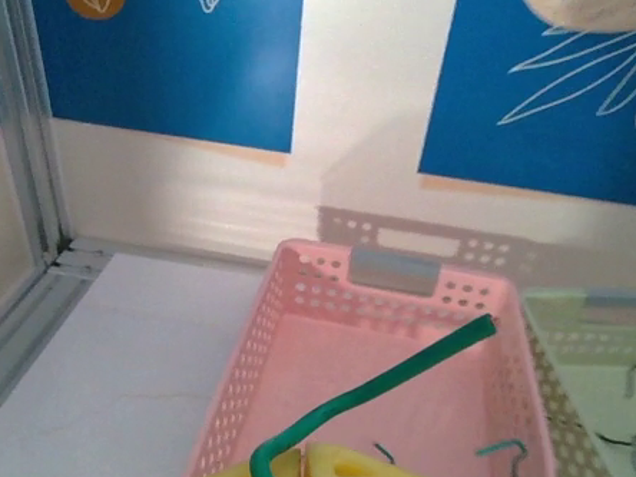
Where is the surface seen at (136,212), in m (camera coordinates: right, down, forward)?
(-0.201, -0.028, 0.618)

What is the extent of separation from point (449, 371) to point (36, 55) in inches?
19.03

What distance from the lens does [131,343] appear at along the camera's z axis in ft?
1.620

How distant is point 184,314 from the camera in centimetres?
53.1

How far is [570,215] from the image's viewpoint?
54.8 centimetres

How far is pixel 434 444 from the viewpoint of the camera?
1.425 feet

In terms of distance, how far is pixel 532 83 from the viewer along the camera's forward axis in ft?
1.599

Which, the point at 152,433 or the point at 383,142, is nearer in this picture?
the point at 152,433

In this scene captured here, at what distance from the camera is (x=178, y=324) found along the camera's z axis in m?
0.519

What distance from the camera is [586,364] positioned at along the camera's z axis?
0.525 meters

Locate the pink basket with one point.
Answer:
(231, 396)

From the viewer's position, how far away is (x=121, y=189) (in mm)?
606

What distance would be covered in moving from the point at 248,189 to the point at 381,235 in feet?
0.478

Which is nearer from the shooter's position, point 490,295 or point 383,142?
point 490,295

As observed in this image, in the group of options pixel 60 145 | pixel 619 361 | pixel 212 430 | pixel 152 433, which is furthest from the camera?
pixel 60 145

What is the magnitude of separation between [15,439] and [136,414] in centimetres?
8.9

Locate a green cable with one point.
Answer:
[381,388]

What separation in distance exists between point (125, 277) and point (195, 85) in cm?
20.4

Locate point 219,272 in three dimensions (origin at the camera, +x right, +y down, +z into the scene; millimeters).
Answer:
(-103, 37, 589)
